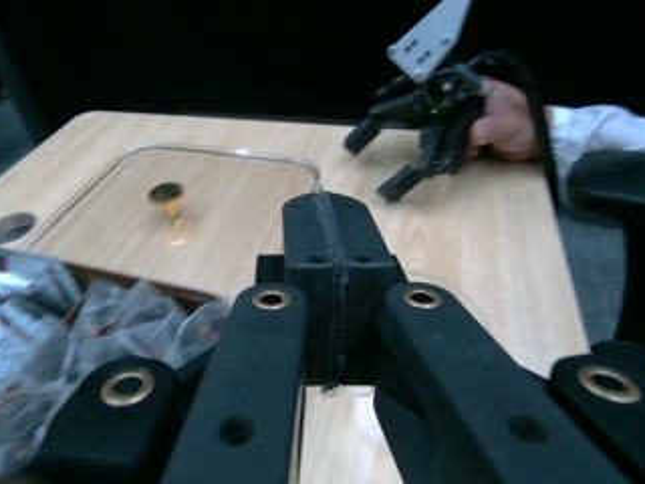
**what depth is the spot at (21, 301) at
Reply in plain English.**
Its depth is about 26.5 cm.

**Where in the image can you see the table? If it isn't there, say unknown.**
(371, 166)

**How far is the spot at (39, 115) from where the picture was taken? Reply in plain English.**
Roughly 136.3 cm.

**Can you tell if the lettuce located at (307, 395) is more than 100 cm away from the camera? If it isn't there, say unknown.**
unknown

